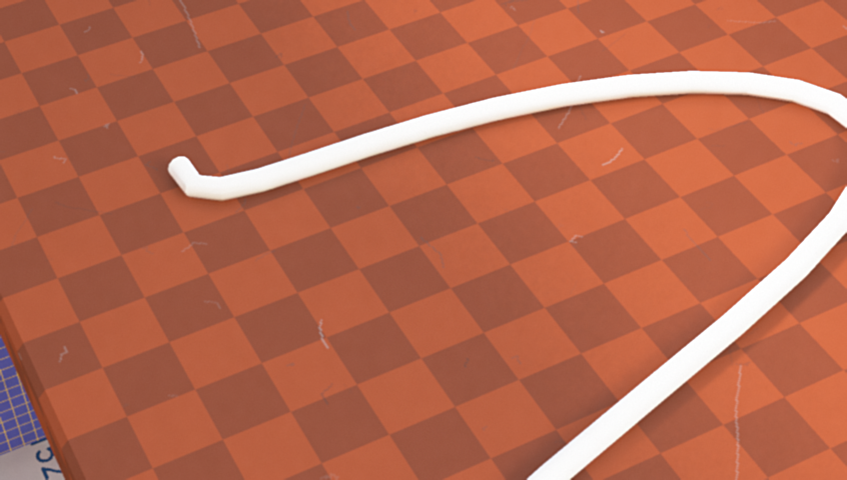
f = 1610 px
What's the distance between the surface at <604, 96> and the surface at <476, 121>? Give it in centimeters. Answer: 3.7 cm.
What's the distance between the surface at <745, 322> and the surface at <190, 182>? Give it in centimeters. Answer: 14.7 cm.
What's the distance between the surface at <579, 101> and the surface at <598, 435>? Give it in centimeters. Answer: 12.0 cm.
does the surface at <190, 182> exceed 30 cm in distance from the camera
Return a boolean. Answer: True
